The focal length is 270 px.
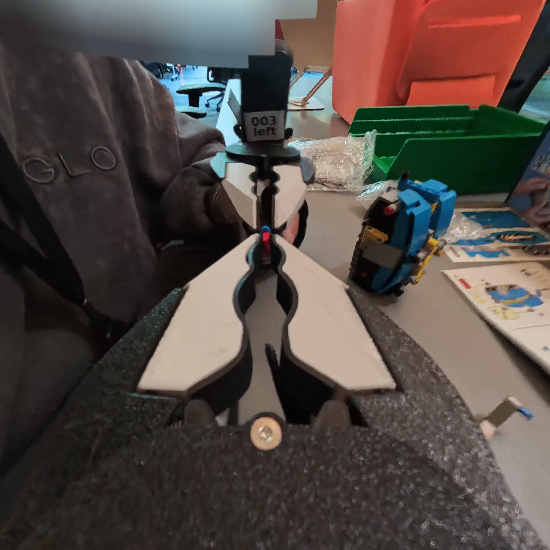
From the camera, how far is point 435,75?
524 millimetres

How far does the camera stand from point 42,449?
0.641 feet

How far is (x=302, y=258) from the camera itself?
0.366 feet

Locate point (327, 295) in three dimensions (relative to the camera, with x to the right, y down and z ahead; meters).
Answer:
(0.018, 0.007, 0.092)

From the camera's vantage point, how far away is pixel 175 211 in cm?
36.0

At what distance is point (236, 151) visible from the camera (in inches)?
9.43

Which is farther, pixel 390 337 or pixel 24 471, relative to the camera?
pixel 24 471

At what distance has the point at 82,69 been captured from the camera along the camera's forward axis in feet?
0.780

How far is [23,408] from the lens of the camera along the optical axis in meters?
0.182

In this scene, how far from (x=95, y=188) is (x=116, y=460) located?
0.885 feet

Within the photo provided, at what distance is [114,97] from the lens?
29.9 centimetres

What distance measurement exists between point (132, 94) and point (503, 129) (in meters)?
0.662

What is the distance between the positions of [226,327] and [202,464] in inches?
1.44

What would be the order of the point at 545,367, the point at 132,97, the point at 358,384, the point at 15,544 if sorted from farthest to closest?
the point at 132,97, the point at 545,367, the point at 358,384, the point at 15,544

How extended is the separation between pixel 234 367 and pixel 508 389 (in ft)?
0.898

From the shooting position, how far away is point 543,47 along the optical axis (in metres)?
0.842

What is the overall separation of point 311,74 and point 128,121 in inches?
81.60

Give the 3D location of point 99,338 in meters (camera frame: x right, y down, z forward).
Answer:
(-0.159, 0.056, 0.238)

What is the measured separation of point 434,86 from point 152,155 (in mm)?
579

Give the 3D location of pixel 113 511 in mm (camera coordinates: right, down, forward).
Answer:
(-26, 37, 43)

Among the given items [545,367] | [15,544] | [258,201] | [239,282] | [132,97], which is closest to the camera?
[15,544]

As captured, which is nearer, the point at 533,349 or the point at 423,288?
the point at 533,349

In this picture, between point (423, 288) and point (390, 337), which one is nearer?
point (390, 337)
